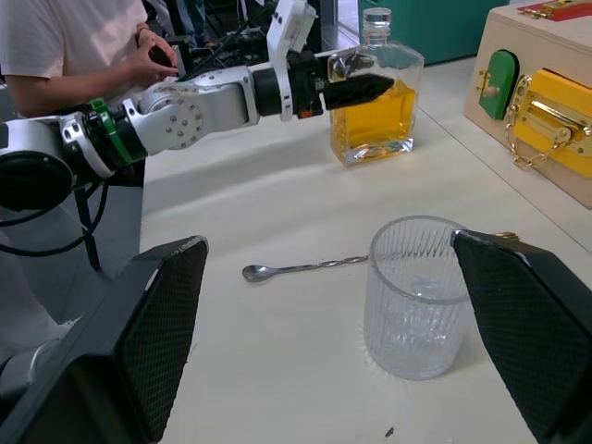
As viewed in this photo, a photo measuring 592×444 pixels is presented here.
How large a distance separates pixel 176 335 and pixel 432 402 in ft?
0.711

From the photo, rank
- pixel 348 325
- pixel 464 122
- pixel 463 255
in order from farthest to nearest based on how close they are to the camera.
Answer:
pixel 464 122, pixel 348 325, pixel 463 255

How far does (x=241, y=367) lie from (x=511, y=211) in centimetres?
29.3

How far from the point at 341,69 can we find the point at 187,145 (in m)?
0.173

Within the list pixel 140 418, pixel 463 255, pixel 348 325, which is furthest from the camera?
pixel 348 325

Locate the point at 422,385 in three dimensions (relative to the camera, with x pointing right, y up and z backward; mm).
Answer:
(86, -113, -244)

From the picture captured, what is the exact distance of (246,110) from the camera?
0.365 m

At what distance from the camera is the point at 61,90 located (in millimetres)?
824

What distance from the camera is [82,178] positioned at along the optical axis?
1.102 feet

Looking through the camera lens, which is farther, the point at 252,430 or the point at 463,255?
the point at 252,430

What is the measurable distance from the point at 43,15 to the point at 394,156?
837 millimetres

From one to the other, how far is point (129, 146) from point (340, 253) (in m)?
0.219

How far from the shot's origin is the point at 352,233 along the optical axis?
1.152ft

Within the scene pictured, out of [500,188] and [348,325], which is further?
[500,188]

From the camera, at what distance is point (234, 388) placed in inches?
9.78

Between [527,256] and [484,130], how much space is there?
1.472ft

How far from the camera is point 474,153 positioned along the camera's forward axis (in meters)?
0.430

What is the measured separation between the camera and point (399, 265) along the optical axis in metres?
0.246

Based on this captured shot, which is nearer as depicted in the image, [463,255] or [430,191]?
[463,255]

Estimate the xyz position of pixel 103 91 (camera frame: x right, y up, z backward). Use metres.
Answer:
(-0.455, 0.301, -0.848)

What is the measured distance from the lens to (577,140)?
1.094ft

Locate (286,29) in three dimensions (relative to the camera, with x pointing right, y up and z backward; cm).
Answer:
(-0.9, 17.1, -32.5)

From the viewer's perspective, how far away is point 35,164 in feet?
0.965
